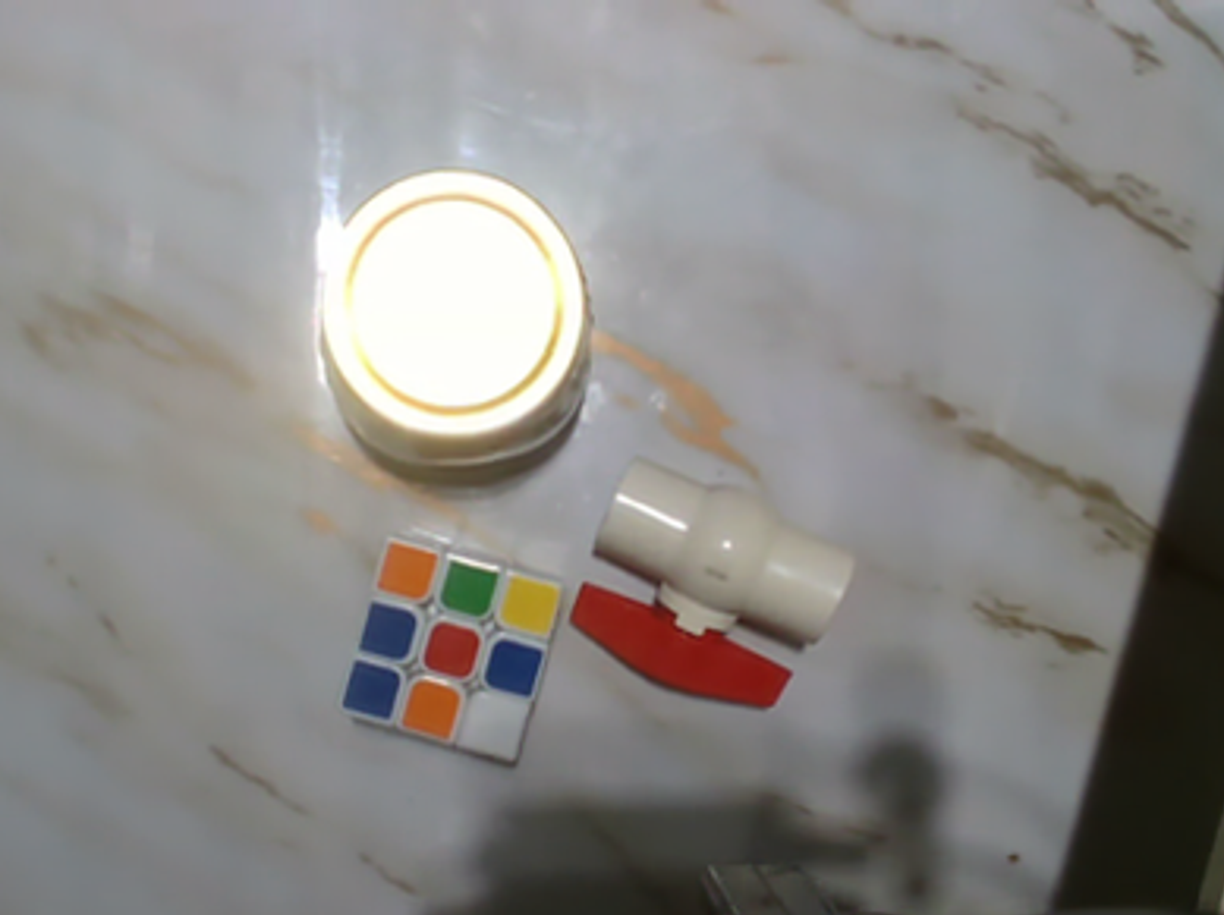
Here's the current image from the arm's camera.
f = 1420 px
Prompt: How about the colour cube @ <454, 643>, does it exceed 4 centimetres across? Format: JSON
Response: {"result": true}

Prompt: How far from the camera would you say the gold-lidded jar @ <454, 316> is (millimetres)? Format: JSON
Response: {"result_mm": 379}

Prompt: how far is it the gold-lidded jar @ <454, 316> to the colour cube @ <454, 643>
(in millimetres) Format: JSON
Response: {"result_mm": 96}

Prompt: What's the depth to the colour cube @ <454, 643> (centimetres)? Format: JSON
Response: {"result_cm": 41.4}

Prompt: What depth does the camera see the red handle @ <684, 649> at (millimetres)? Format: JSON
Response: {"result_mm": 457}

